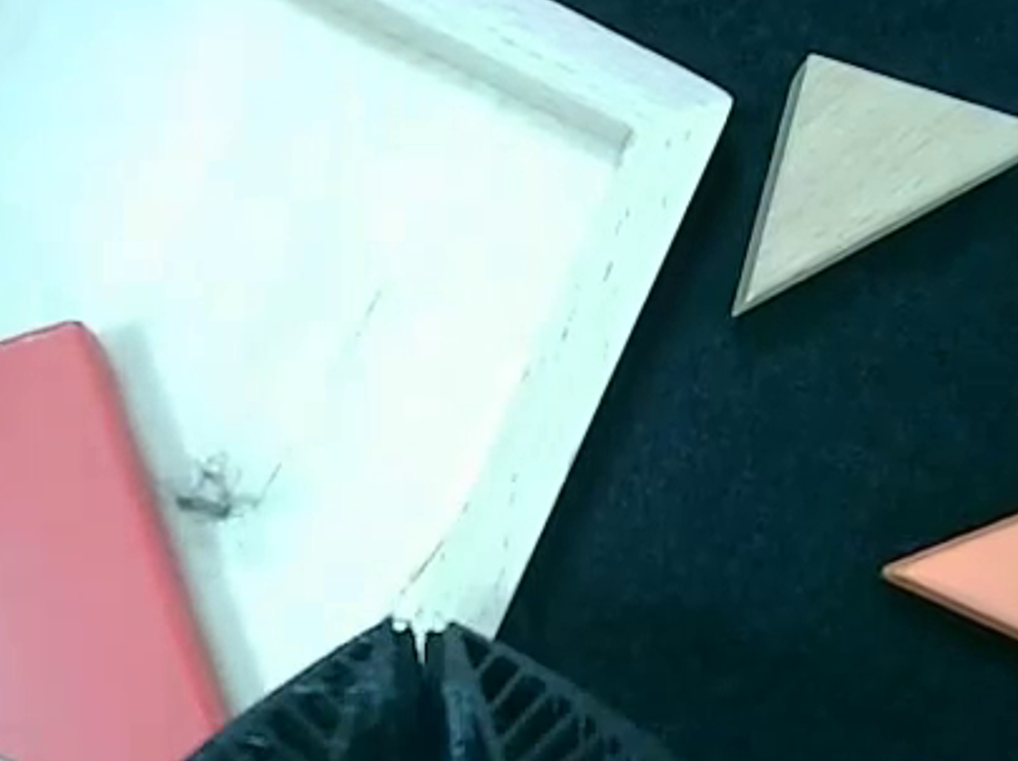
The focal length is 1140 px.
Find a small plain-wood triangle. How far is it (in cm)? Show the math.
Position in the image: (873, 146)
Opposite edges: (806, 61), (896, 226)
Size in the image = √((896 - 806)² + (226 - 61)²) = 188 px
Actual size ≈ 2.5 cm
Distance = focal length · actual size / size in the image = 1140 · 2.5 / 188 = 15.2 cm
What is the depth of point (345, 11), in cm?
15.4
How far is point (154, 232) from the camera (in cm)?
15.1
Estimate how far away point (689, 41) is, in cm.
15.7
